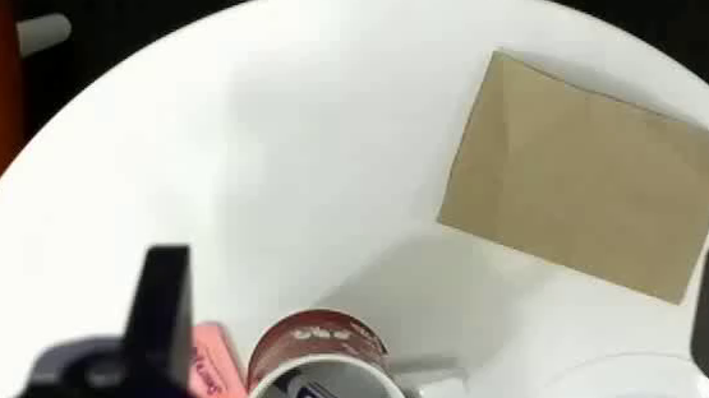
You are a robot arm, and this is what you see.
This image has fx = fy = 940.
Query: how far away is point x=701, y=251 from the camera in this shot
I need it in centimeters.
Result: Approx. 60.0 cm
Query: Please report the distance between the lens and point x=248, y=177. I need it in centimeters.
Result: Approx. 56.3 cm
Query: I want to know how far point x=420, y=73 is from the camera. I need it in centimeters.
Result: Approx. 56.3 cm
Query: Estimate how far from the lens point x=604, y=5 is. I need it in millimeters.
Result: Approx. 1329 mm
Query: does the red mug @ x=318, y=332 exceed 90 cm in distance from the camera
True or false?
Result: False
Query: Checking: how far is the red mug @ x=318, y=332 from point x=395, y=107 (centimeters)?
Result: Approx. 14.2 cm
